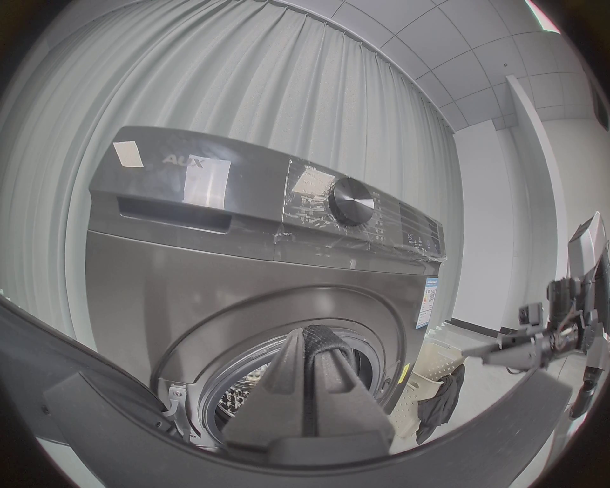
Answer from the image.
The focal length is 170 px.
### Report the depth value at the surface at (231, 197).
Depth: 6 inches.

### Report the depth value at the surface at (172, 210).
Depth: 5 inches.

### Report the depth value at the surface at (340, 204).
Depth: 7 inches.

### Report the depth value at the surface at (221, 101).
Depth: 22 inches.

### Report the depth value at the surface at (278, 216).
Depth: 6 inches.

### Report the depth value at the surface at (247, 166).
Depth: 6 inches.

